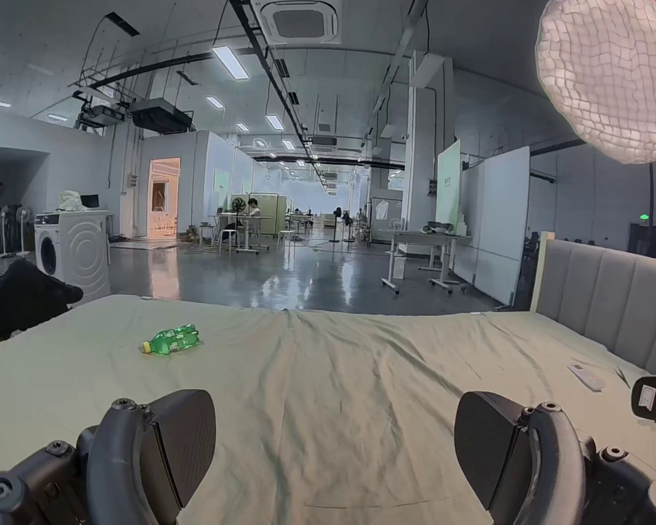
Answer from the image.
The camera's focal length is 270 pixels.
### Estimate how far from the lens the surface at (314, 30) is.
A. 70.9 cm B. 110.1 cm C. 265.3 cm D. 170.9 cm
C.

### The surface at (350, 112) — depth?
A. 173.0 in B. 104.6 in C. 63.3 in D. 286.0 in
D.

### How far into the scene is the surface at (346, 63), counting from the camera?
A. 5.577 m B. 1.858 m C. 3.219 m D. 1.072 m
A.

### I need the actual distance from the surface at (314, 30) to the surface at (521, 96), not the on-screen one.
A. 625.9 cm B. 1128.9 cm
A.

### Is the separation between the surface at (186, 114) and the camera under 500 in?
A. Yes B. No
A.

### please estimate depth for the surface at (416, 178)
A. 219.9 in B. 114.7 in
A.

